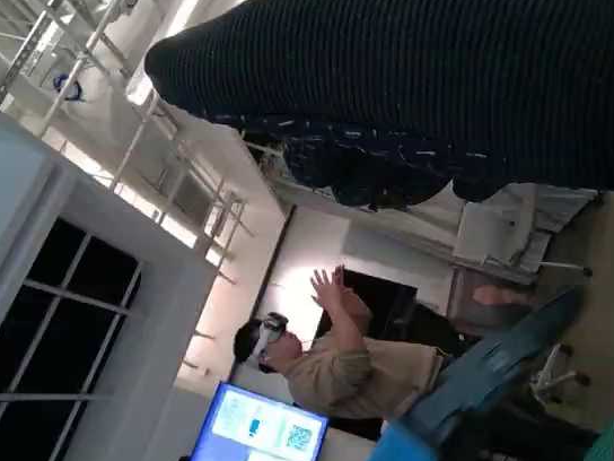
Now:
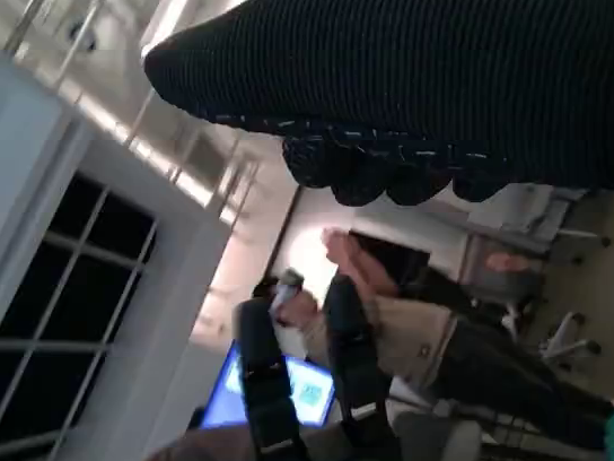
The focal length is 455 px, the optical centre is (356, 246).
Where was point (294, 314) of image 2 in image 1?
[278, 358]
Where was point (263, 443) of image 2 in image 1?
moved
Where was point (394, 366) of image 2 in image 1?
[383, 405]
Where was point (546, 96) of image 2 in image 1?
on the gripper
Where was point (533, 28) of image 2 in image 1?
on the gripper
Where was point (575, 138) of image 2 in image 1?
on the gripper
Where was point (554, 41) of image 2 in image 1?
on the gripper
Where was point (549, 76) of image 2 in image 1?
on the gripper
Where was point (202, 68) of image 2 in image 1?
on the gripper
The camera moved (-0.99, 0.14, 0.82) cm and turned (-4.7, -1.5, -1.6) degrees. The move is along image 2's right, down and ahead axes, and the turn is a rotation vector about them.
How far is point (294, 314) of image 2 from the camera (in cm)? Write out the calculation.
Same point in image 1: (278, 358)
Lens distortion: small
With the camera's turn undone = (278, 358) rotated by (4.7, 1.5, 1.6) degrees = (289, 317)
Shift in x = 289 − 294 = -5 px, too small to triangulate
Estimated depth ≈ 147.4 cm
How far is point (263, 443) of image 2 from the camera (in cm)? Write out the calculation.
Same point in image 1: it moved, so can't triangulate
Estimated depth ≈ 20.6 cm
